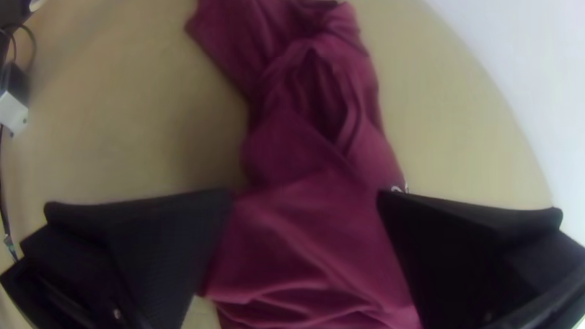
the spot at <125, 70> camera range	224 mm.
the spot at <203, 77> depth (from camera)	235 mm.
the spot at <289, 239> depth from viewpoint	144 mm.
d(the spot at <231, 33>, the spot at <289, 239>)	221 mm.
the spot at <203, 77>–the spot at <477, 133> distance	356 mm.
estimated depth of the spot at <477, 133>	272 mm.
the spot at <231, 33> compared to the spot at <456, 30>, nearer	The spot at <231, 33>.
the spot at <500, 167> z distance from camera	265 mm.
